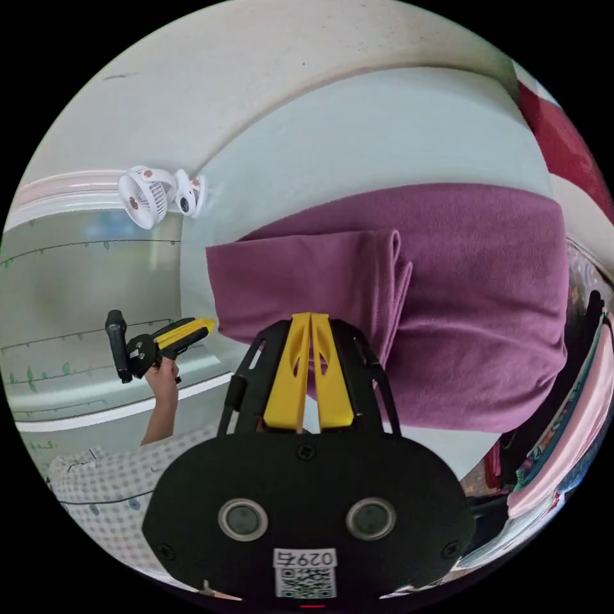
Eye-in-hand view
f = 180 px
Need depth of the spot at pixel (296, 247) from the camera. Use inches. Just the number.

7.7

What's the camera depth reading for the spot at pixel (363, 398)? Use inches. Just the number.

2.6

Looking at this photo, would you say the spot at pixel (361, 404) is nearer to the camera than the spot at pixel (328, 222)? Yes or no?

Yes.

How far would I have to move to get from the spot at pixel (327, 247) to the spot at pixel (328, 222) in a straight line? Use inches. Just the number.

1.6

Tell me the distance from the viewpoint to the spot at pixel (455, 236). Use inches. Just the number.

4.6

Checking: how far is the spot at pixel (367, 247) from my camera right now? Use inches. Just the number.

5.9

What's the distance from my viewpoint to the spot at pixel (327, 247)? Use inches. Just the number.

7.0

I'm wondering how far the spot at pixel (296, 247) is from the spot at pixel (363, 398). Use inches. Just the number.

6.8

